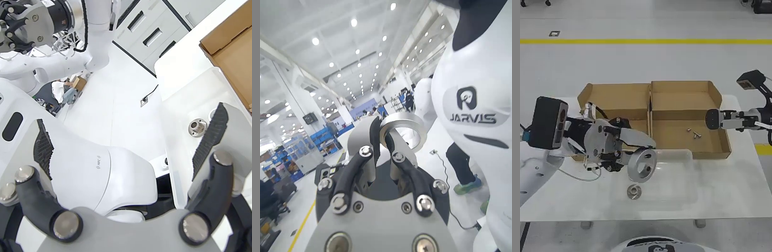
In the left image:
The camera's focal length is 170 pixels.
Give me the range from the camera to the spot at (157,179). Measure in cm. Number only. 100.0
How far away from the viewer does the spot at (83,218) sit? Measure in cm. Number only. 6.2
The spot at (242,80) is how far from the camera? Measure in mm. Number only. 435
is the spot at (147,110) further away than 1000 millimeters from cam yes
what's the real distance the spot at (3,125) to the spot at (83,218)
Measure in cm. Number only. 35.1
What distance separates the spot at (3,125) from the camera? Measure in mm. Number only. 333
